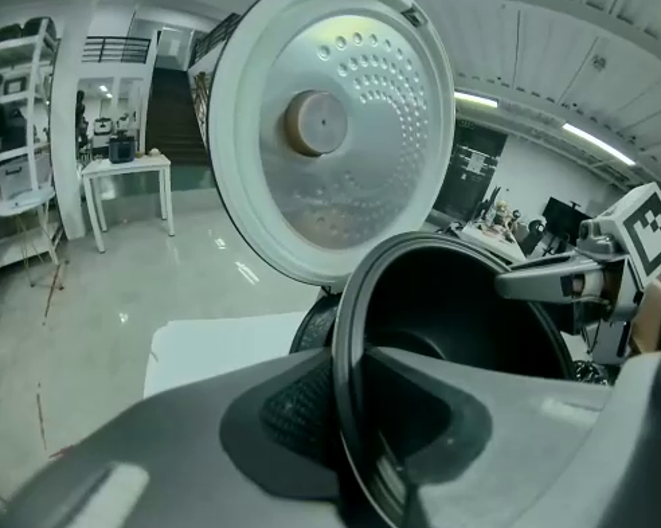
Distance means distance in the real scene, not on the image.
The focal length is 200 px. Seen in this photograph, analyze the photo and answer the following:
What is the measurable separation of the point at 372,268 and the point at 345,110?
109 millimetres

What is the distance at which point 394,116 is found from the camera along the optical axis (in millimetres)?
146

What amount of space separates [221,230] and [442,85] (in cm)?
246.0

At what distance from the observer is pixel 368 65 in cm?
10.6

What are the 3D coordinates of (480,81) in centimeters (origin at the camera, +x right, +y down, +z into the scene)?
(221.1, -274.0, 188.4)

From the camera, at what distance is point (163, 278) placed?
140.7 cm

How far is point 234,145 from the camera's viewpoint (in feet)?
0.277

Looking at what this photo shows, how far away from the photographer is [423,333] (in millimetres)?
185

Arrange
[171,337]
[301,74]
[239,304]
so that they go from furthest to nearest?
[239,304], [171,337], [301,74]

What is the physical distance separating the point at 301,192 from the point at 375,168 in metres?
0.077

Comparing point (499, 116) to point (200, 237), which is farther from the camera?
point (499, 116)

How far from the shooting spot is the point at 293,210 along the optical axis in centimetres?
13.5

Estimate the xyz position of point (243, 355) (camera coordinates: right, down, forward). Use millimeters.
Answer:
(-152, 160, 332)

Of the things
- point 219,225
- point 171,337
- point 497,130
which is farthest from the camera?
point 497,130

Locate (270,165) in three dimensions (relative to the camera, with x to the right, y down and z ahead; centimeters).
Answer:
(-3.6, -5.7, 10.9)

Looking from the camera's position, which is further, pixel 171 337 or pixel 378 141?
pixel 171 337

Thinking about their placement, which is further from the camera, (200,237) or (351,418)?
(200,237)

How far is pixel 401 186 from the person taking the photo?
0.660ft

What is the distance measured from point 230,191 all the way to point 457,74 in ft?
13.180

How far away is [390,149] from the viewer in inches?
6.49

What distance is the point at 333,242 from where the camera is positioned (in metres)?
0.177

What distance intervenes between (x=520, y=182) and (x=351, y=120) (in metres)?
5.098

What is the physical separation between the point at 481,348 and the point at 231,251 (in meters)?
2.077
